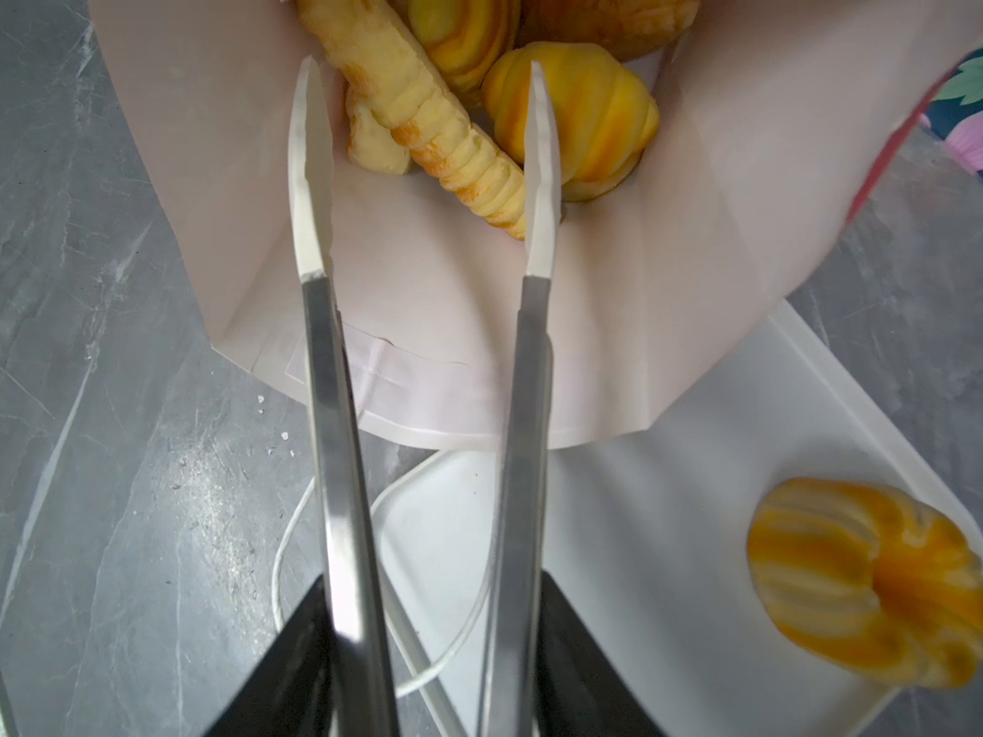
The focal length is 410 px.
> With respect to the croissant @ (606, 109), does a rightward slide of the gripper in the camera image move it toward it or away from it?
toward it
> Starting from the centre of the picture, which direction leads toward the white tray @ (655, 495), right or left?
right
